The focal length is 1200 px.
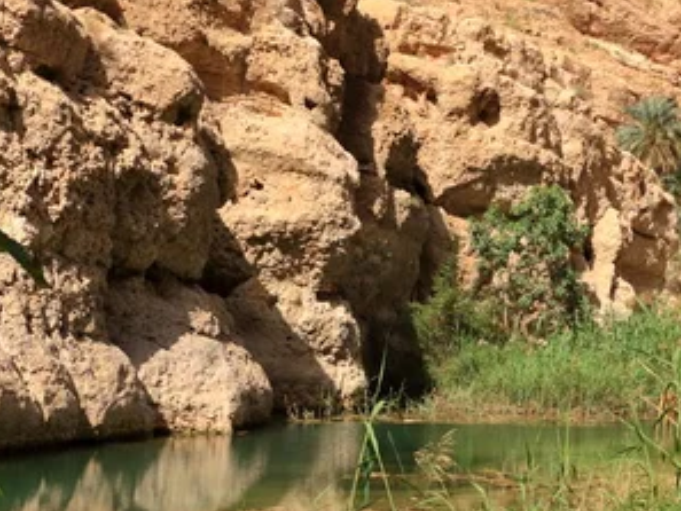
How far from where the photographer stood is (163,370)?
12.5 metres

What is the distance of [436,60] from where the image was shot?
800 inches

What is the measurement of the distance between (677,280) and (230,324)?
13228 millimetres

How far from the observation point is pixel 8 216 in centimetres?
1106

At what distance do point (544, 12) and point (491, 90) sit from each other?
20.0 metres

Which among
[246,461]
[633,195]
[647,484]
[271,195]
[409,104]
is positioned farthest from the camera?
[633,195]

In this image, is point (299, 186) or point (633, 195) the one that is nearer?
point (299, 186)

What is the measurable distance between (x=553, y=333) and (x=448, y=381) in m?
2.18

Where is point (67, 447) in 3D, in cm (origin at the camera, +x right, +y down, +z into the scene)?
(-240, 170, 1070)

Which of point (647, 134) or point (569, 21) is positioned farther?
point (569, 21)

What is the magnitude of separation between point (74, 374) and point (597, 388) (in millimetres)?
6534

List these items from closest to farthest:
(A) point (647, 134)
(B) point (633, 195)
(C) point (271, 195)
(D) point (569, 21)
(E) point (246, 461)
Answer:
(E) point (246, 461) → (C) point (271, 195) → (B) point (633, 195) → (A) point (647, 134) → (D) point (569, 21)

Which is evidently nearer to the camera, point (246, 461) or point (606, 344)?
point (246, 461)

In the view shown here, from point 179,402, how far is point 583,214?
37.9ft

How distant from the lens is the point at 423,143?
64.1ft

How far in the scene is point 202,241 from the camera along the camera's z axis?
13934mm

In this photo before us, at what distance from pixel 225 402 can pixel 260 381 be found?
87 centimetres

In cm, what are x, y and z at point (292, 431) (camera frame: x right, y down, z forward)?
(-50, 187, 1270)

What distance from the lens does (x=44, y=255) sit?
11281 mm

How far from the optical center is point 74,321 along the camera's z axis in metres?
11.6

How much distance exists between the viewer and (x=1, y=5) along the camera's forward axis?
1179 centimetres

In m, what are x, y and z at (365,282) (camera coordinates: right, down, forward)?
(0.36, 0.39, 16.79)

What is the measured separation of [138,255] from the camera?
13059 millimetres
